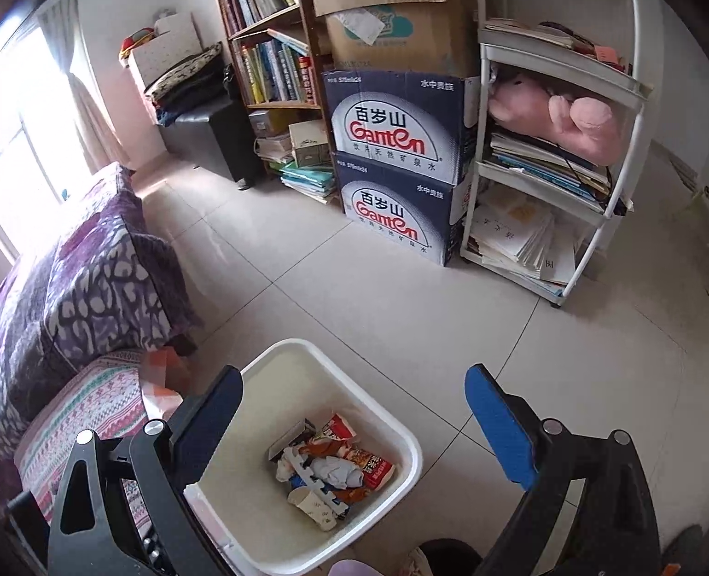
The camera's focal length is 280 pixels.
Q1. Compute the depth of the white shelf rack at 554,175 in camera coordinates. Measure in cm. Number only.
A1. 39.0

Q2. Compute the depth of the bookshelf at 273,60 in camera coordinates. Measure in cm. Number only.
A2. 66.4

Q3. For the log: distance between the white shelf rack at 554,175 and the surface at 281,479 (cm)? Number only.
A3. 71.2

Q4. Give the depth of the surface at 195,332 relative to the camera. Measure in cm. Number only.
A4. 68.0

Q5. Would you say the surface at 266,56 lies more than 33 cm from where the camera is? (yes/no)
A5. yes

